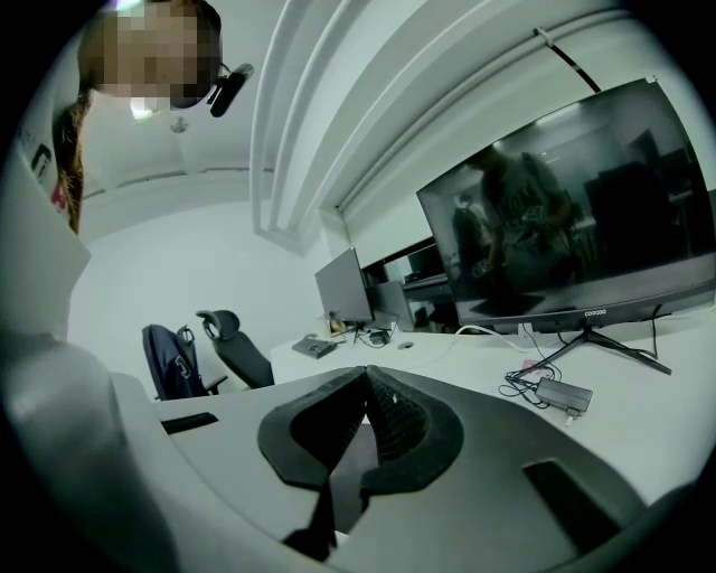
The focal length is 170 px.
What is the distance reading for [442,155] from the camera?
646 mm

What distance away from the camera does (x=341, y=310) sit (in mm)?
1004

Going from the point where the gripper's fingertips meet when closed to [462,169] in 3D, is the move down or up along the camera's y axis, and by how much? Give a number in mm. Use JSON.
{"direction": "up", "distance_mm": 297}

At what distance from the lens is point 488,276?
1.024 feet

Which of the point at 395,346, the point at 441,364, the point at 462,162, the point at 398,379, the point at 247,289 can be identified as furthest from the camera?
the point at 247,289

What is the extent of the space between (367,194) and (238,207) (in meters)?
1.686

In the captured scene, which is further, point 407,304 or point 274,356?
point 274,356

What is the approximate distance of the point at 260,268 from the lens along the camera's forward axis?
5.660ft

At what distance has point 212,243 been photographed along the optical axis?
1.479 metres

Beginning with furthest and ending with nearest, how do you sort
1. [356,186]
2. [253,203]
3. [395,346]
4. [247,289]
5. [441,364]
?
[247,289]
[253,203]
[356,186]
[395,346]
[441,364]

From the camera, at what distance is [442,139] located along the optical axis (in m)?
0.612

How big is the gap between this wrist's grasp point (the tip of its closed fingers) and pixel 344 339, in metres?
0.902

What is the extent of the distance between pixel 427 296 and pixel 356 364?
0.641 m

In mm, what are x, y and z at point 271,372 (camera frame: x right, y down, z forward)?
(-491, 463, 775)

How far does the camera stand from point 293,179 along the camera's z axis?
4.261ft

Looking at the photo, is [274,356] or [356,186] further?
[356,186]

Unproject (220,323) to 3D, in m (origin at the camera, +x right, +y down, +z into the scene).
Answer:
(-0.571, 0.155, 0.549)

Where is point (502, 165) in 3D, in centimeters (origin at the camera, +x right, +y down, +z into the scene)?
(26.0, -22.4, 21.9)

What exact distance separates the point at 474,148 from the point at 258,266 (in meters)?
2.080

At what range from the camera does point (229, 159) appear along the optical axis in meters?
1.704

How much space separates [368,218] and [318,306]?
4.008 feet

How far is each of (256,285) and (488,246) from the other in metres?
1.990

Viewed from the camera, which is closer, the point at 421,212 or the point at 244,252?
the point at 421,212

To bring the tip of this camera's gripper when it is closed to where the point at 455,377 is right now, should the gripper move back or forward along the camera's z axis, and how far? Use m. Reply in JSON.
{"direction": "forward", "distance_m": 0.238}

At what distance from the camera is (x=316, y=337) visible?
47.67 inches

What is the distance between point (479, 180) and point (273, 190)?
4.903 feet

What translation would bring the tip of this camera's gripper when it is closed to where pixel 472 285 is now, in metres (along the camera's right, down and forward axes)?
(0.256, -0.052, 0.239)
